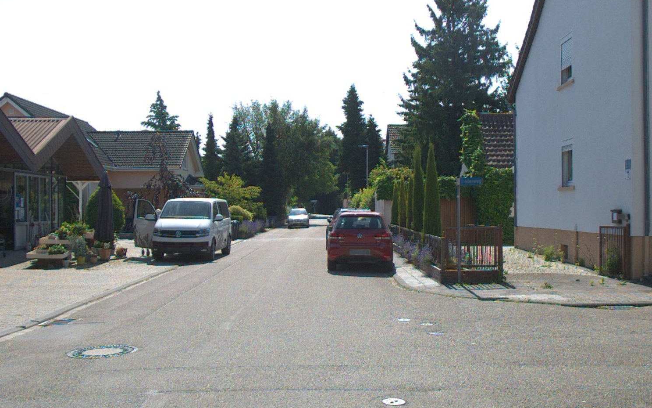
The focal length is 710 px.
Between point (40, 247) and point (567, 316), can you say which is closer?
point (567, 316)

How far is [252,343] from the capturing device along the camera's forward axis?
849 centimetres

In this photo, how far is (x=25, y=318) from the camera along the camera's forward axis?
37.0 feet

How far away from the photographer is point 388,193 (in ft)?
96.9

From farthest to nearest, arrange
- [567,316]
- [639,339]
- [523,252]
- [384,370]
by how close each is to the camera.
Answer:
[523,252], [567,316], [639,339], [384,370]

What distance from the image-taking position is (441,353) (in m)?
7.74

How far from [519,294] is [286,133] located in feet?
176

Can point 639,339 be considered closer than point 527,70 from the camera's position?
Yes

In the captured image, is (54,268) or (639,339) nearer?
(639,339)

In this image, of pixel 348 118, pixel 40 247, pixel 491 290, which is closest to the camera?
pixel 491 290

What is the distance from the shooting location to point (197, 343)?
28.0 ft

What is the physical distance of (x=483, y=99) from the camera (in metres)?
54.8

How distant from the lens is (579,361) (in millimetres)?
7228

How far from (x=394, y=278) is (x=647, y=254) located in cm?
567

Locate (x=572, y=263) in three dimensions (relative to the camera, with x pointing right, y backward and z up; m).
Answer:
(6.50, -18.51, -1.48)

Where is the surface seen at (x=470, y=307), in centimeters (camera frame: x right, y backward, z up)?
(238, -1161, -162)

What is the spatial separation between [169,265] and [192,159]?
102 feet

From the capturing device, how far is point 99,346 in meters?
8.65

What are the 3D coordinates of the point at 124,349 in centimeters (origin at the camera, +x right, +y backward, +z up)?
(-241, -850, -166)

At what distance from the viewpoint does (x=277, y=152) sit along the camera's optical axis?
64422mm

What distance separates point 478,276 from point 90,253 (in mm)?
13097

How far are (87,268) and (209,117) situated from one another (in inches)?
1658

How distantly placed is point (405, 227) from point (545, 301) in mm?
11882
